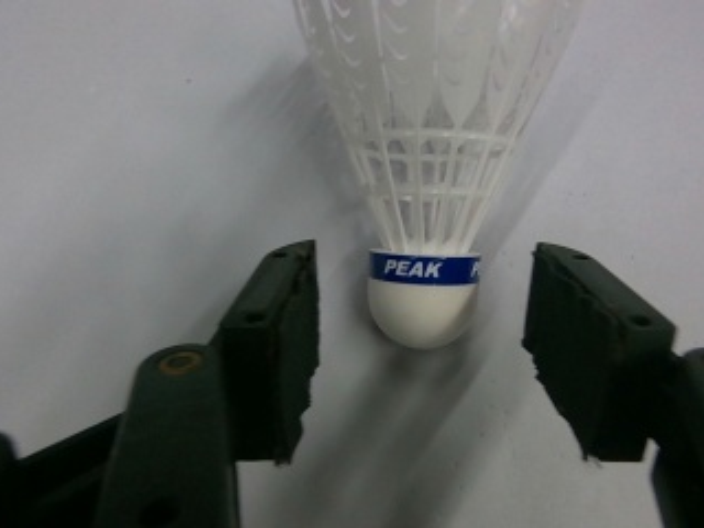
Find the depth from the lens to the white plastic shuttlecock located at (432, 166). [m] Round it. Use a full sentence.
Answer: In this image, the depth of the white plastic shuttlecock located at (432, 166) is roughly 0.10m.
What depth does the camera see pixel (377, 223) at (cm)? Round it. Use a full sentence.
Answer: The estimated depth of pixel (377, 223) from the camera is 10cm.
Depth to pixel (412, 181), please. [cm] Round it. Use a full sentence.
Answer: The camera is separated from pixel (412, 181) by 10cm.
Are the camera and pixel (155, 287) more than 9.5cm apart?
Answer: yes
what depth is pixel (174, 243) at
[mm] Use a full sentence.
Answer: From the viewpoint of this photo, pixel (174, 243) is 128mm away.
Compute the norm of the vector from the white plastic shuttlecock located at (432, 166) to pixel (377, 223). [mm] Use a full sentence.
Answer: In the real scene, the white plastic shuttlecock located at (432, 166) and pixel (377, 223) are separated by 18mm, point to point.
